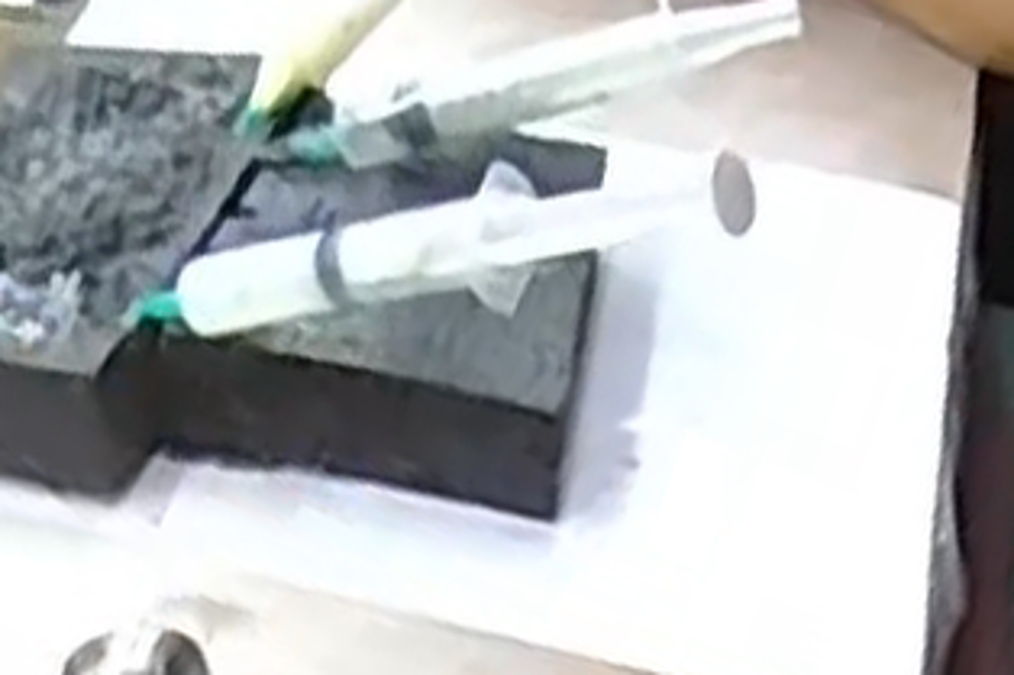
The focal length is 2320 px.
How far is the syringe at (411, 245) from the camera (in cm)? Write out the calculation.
Edges: (147, 301), (758, 189)
True size ≈ 12.1 cm
Size in the image = √((758 − 147)² + (301 − 189)²) = 621 px
Distance from the camera = focal length × true size / size in the image = 2320 × 12.1 / 621 = 45.2 cm
